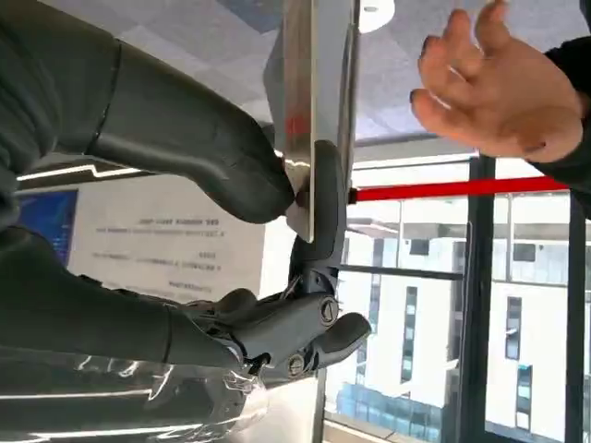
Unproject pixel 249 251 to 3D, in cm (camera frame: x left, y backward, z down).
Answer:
(41.1, -360.4, 27.1)

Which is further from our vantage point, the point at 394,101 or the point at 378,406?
the point at 378,406

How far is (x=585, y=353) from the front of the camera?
297.9 cm

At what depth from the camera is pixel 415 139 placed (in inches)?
144.31

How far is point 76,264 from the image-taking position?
559.5cm

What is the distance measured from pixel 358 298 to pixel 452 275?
3.379ft

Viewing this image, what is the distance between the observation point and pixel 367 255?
170.23 inches

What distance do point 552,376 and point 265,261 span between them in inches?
96.97

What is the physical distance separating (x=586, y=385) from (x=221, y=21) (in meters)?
3.51

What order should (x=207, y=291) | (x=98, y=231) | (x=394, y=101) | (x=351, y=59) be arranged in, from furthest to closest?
(x=98, y=231), (x=207, y=291), (x=394, y=101), (x=351, y=59)

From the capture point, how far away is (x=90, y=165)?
6.20m

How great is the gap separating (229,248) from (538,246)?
269.9cm

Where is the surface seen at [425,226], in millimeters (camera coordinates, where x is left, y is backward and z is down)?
(-1300, -3997, 51)

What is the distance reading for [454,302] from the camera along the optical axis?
369.2 centimetres

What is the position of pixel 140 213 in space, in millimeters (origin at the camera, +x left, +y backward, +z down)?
(1885, -4868, -96)

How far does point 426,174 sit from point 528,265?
1212 millimetres

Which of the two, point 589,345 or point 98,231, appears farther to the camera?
point 98,231

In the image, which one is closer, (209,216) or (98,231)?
(209,216)

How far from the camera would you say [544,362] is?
311.9 cm

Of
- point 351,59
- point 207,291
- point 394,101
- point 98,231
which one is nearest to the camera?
point 351,59

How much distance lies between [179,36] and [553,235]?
3190 mm

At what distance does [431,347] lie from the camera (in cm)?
375.6

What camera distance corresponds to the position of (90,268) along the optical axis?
17.544ft
